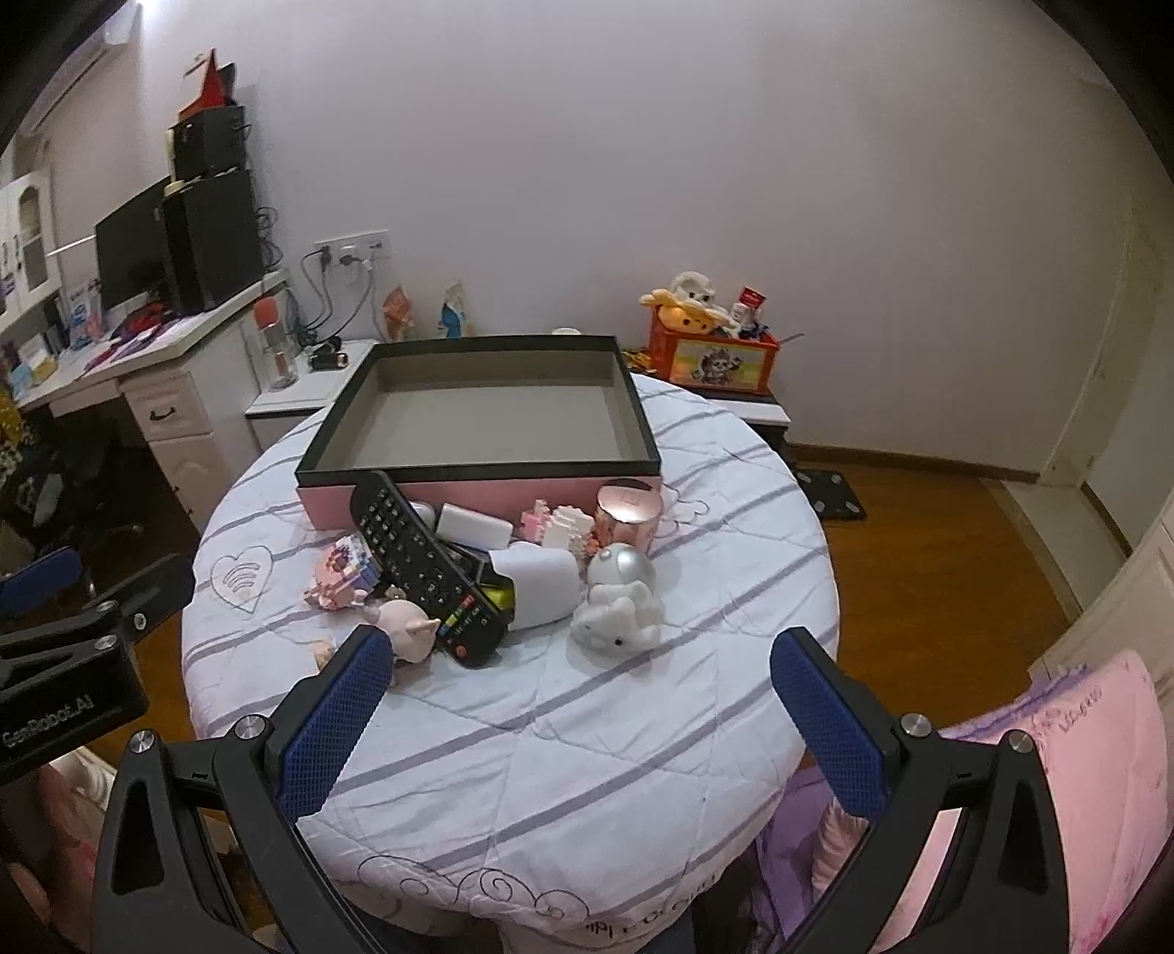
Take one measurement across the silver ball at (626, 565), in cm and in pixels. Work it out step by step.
Real size ≈ 4.2 cm
Endpoints: (589, 563), (654, 568)
Apparent size = sqrt((654 - 589)^2 + (568 - 563)^2) = 65 px
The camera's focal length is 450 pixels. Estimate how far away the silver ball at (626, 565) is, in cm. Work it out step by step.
Distance from the camera = focal length * real size / apparent size = 450 * 4.2 / 65 = 29.1 cm
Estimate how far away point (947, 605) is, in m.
1.130
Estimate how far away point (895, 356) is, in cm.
131.1
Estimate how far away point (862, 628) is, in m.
1.076
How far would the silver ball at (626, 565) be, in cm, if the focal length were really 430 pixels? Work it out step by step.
Distance from the camera = focal length * real size / apparent size = 430 * 4.2 / 65 = 27.8 cm
